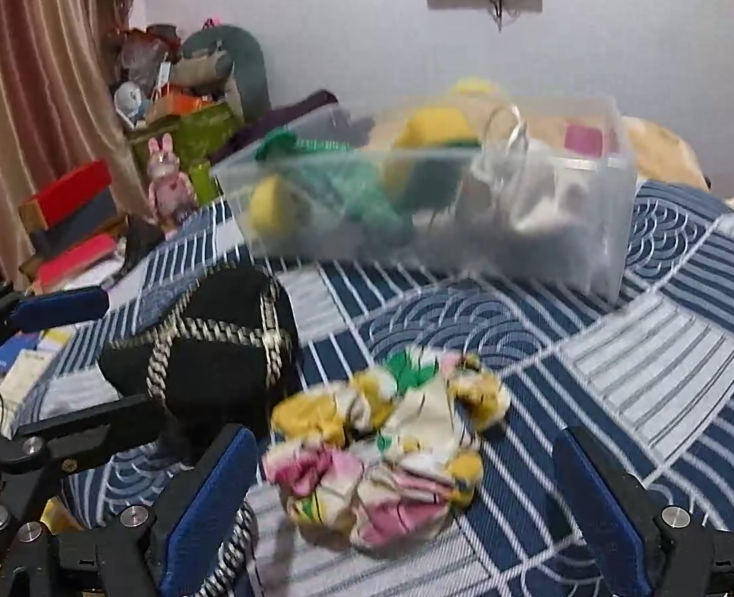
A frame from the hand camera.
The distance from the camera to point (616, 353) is 16.0 cm.
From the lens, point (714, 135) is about 105.5 cm away.
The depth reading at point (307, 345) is 21.2 cm.
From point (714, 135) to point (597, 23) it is 61.3 cm.
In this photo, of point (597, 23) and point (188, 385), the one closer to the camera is point (188, 385).
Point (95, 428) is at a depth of 10.9 cm.
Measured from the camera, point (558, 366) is 16.3 cm away.
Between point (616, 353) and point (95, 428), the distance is 20.9 cm.
